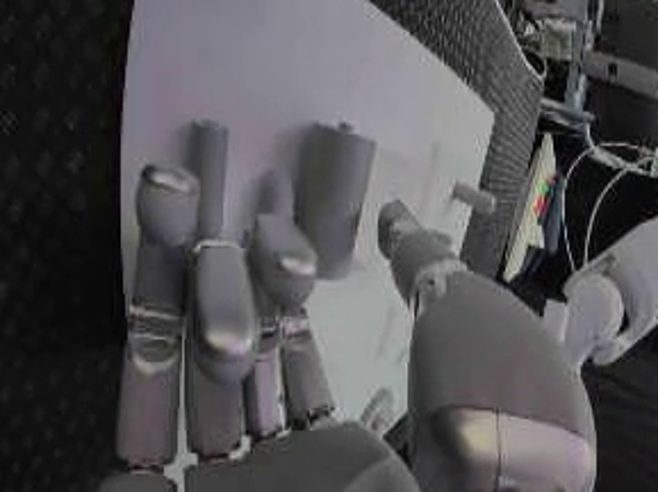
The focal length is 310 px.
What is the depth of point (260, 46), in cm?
11.6
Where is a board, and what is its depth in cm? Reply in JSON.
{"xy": [265, 44], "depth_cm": 11.7}
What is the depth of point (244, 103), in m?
0.12
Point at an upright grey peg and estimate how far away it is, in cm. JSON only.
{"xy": [335, 190], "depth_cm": 14.2}
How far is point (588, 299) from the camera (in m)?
0.31
